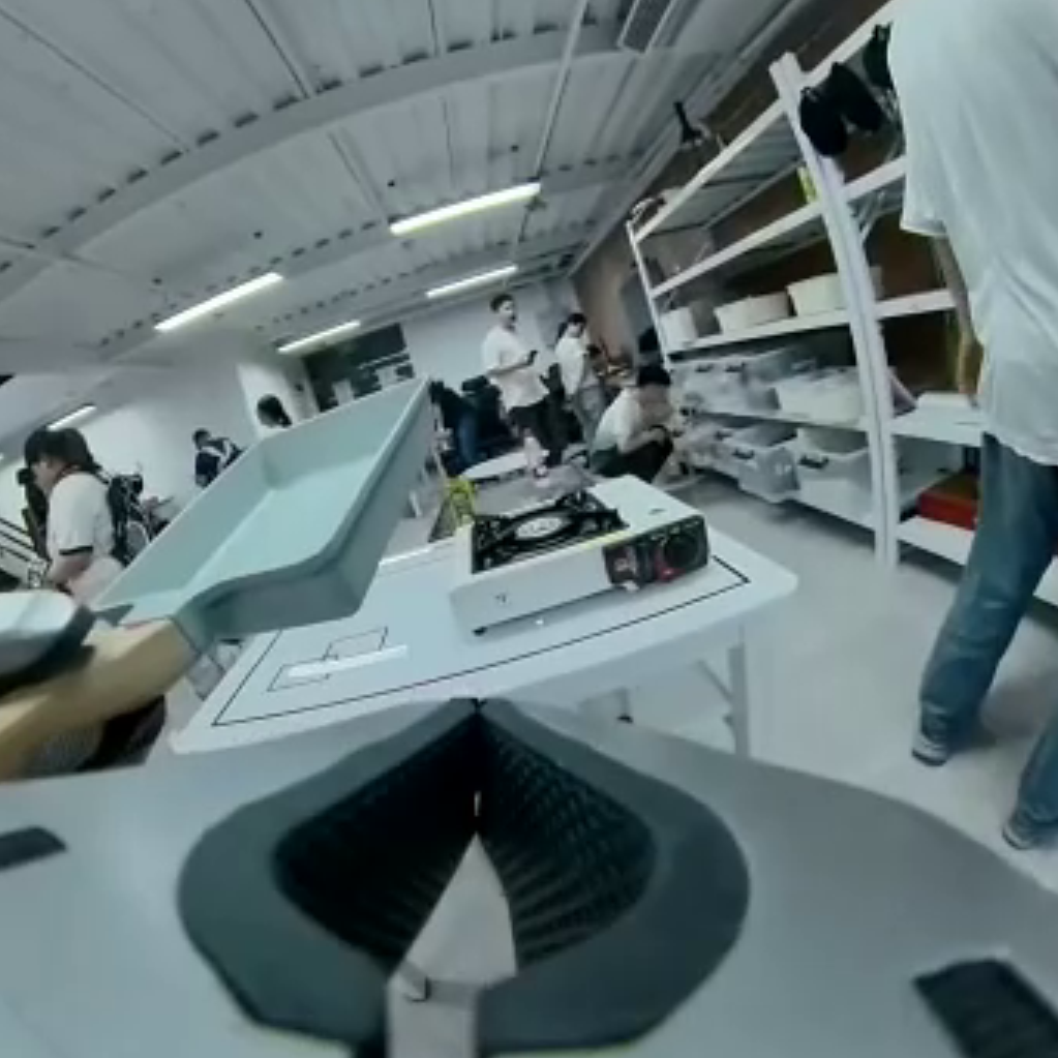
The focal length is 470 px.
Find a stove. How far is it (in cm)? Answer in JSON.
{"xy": [622, 535], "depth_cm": 57.1}
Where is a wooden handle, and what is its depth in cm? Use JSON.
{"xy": [131, 668], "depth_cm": 13.0}
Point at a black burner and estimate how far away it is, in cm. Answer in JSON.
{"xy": [504, 541], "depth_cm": 63.9}
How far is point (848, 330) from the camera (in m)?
1.977
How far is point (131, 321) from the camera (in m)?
3.974
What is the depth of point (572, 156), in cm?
369.9
